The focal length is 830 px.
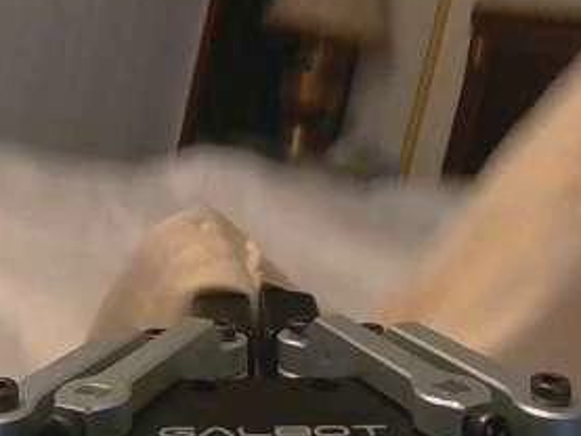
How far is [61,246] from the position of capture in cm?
108.1

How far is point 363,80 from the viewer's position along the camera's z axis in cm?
295.1

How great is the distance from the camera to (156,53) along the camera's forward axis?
3.883 metres

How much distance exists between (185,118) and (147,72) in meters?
0.291

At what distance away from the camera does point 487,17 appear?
2429 millimetres

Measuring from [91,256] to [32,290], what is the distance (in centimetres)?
18.6

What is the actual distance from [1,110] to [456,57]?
2028 mm

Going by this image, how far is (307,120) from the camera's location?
9.161ft

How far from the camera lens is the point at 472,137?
2456 millimetres

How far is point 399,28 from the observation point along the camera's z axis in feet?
9.240

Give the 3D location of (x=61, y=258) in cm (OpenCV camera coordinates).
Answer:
(-28.4, 5.1, 101.7)

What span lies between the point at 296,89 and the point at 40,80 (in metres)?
1.415

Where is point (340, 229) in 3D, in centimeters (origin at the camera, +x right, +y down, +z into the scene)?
(7.9, 1.6, 138.5)

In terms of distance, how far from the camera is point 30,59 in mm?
3550

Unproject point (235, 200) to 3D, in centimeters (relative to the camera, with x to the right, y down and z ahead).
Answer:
(-10.7, -3.6, 159.5)

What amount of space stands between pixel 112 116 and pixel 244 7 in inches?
32.06

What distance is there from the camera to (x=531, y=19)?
90.70 inches
